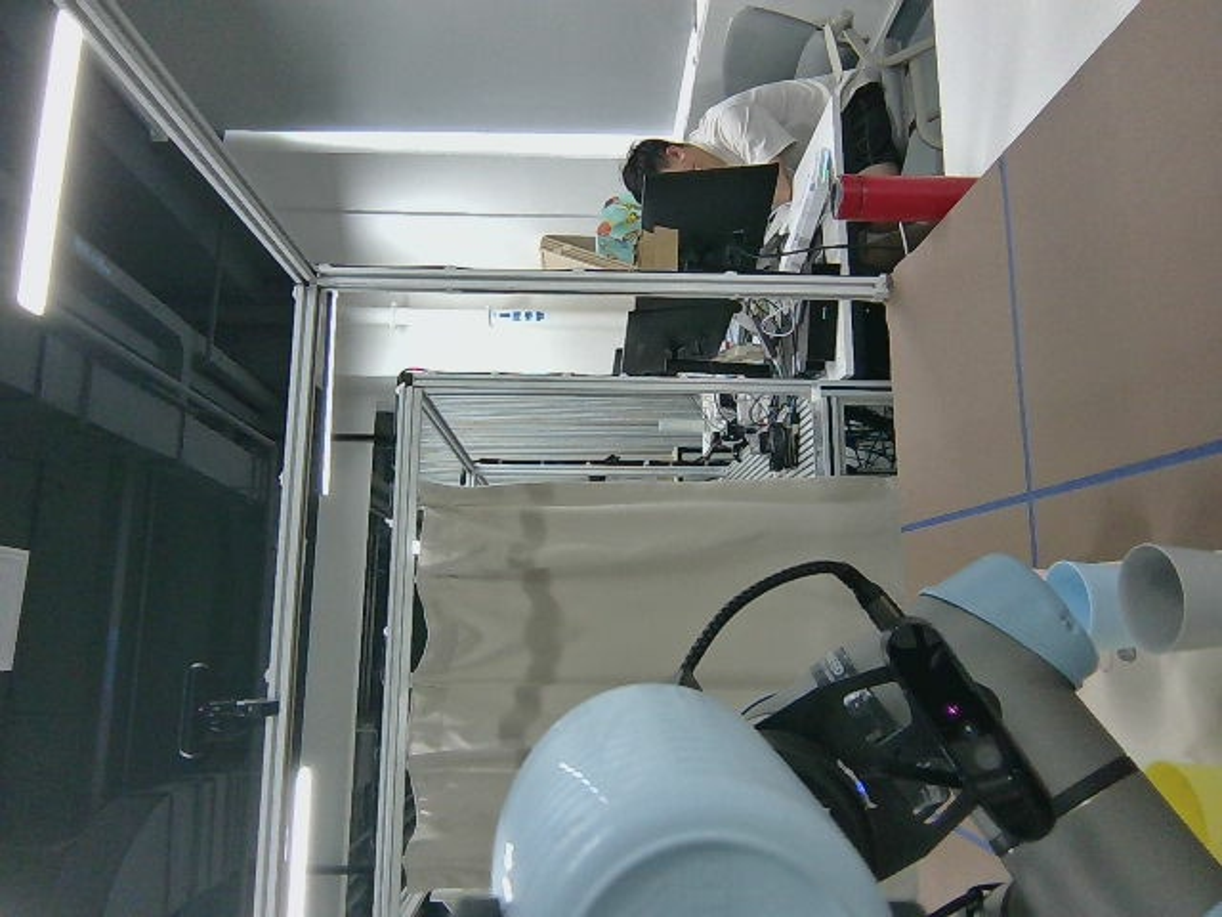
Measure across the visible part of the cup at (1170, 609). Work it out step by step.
True size ≈ 7.4 cm
Edges: (1170, 547), (1170, 650)
Apparent size = 650 − 547 = 103 px
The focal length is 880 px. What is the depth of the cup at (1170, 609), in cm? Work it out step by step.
Distance from the camera = focal length × true size / apparent size = 880 × 7.4 / 103 = 63.2 cm
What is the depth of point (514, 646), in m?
1.881
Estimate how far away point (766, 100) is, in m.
2.633
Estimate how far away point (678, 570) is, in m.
1.889
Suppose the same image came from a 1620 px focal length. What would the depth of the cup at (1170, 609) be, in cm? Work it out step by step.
Distance from the camera = focal length × true size / apparent size = 1620 × 7.4 / 103 = 116.4 cm
